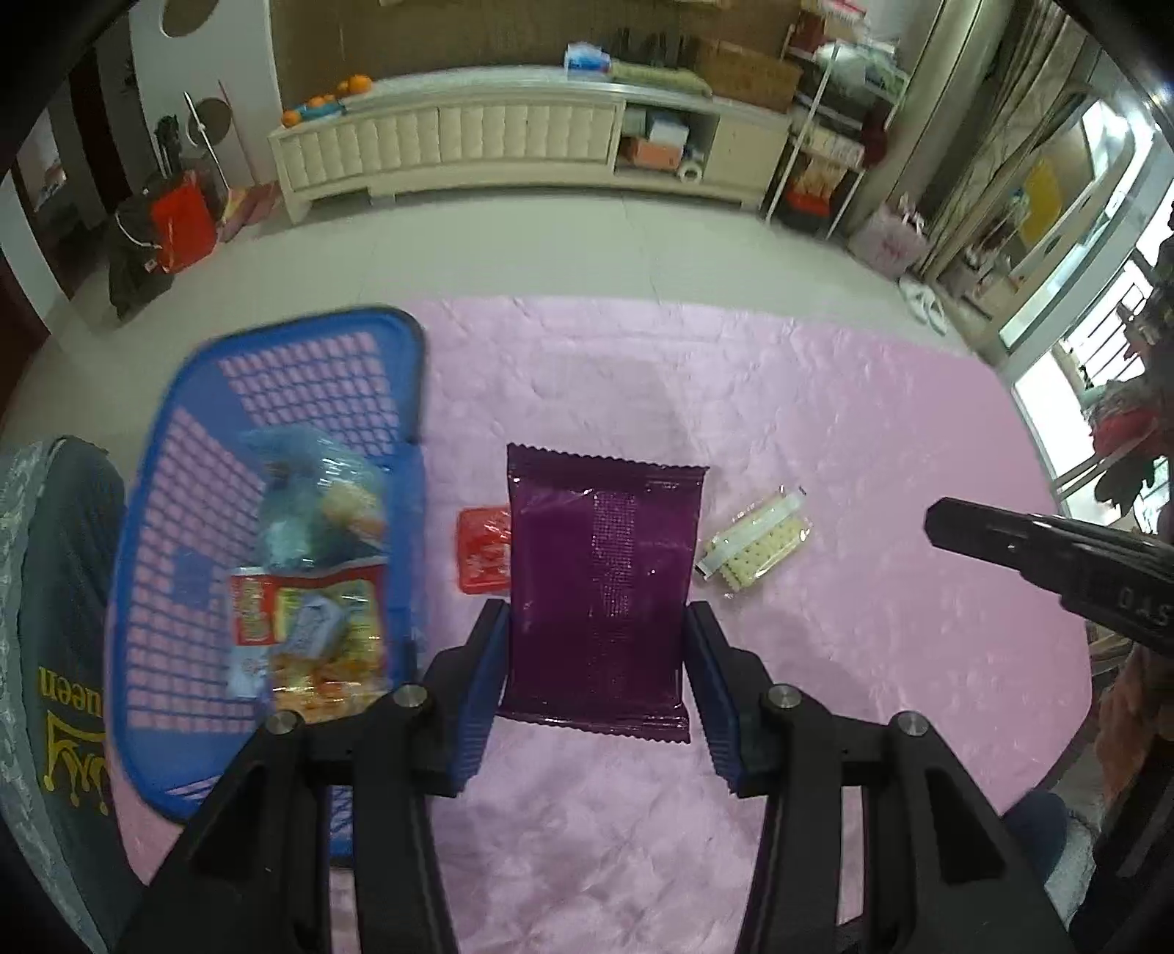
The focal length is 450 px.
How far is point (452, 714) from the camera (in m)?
0.071
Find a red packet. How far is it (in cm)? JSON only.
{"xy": [483, 528], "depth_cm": 28.6}
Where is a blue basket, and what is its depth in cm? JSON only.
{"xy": [344, 372], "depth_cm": 22.1}
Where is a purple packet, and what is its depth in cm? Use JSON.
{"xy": [605, 531], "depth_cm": 11.3}
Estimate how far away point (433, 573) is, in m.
0.269
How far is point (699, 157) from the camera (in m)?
1.166
